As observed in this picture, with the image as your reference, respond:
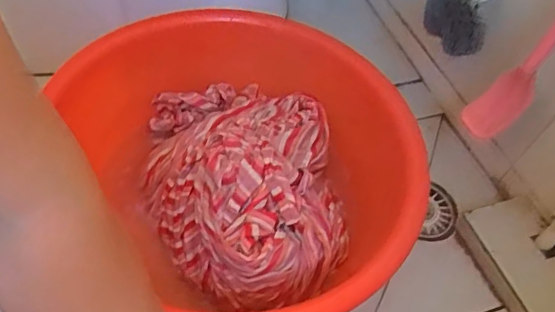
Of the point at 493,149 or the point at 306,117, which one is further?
the point at 493,149

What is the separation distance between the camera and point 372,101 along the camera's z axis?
63.9 cm

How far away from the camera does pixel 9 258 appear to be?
9.38 inches

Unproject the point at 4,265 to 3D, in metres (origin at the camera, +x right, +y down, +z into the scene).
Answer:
(-0.136, 0.054, 0.241)

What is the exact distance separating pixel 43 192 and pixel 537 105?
2.093ft

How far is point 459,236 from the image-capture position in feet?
2.253

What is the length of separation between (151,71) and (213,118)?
12.2 centimetres

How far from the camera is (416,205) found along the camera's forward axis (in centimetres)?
54.7

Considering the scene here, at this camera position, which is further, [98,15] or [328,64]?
[98,15]

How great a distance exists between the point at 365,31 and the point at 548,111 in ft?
1.120

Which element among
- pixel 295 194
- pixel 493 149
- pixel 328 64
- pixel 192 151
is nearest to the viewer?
pixel 295 194

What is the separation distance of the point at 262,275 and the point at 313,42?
12.84 inches

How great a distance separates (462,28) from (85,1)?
555 millimetres

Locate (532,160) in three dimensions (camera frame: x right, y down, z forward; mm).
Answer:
(338, 7, 698)

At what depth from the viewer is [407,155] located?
1.941ft

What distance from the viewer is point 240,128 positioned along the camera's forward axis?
1.907 feet

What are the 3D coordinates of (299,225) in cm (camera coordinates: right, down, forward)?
(2.3, 7.4, 53.8)

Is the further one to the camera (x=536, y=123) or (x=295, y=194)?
(x=536, y=123)

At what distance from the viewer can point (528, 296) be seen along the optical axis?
633 mm

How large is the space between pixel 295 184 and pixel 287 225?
4.9cm

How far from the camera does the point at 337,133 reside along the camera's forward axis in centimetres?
68.8

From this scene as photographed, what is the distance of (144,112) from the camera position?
0.715 metres

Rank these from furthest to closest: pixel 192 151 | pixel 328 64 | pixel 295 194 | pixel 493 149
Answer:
1. pixel 493 149
2. pixel 328 64
3. pixel 192 151
4. pixel 295 194
